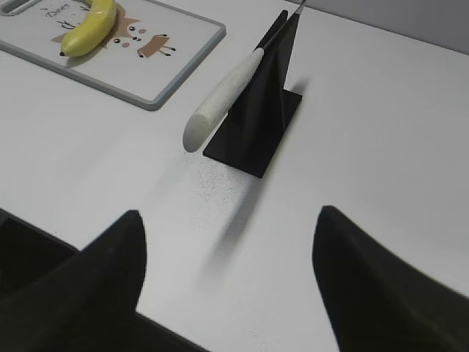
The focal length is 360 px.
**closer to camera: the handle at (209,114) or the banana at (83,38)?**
handle

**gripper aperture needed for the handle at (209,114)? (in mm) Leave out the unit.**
19

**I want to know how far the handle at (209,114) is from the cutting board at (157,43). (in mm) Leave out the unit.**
329

